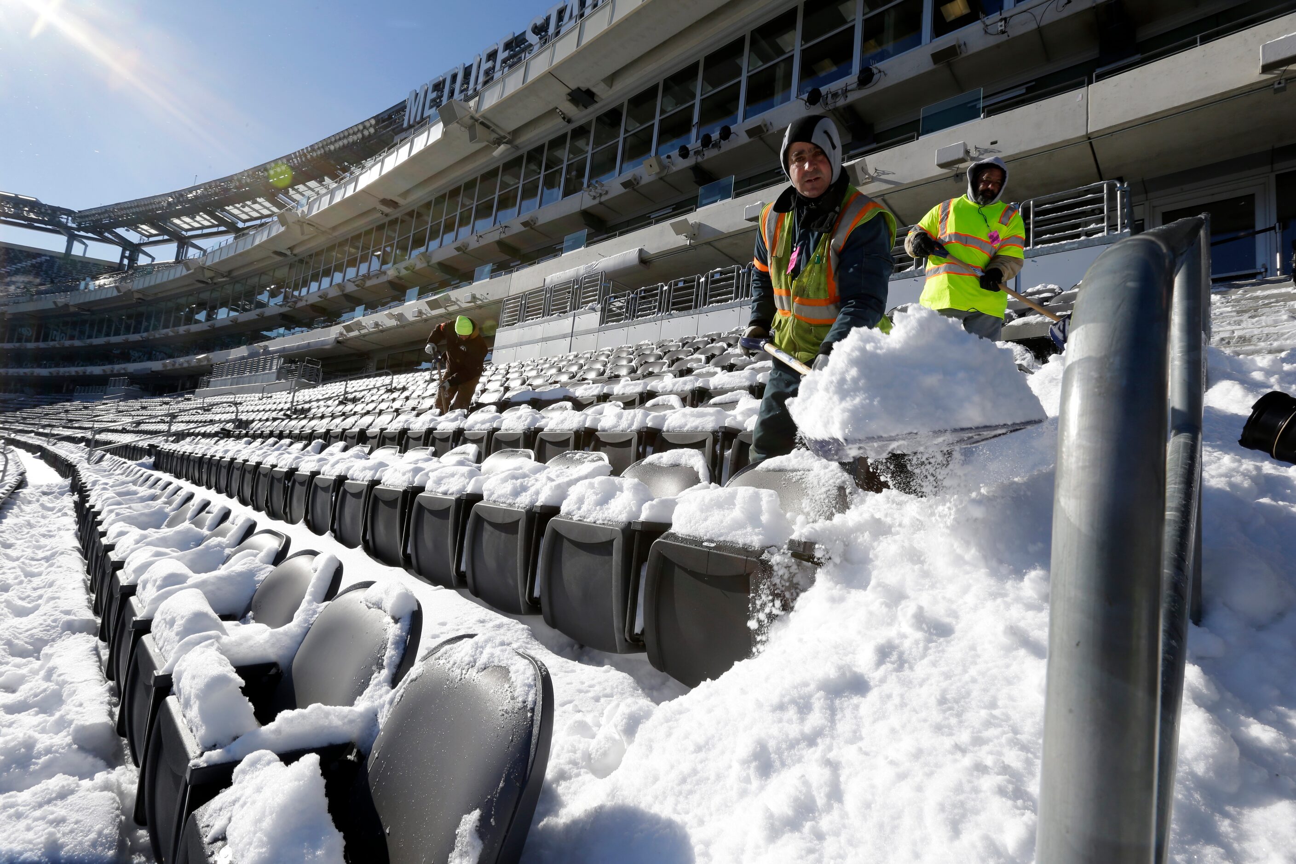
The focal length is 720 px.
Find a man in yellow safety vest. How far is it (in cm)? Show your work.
Location: (813, 271)
Edges: (779, 455), (836, 126)
Size in pixels = sqrt((836 - 779)^2 + (455 - 126)^2) = 334 px
True size ≈ 129.0 cm
Distance from the camera = focal length * true size / size in pixels = 720 * 129.0 / 334 = 278.1 cm
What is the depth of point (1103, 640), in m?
0.76
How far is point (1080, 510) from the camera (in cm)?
79.9
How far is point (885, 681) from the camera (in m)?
1.29
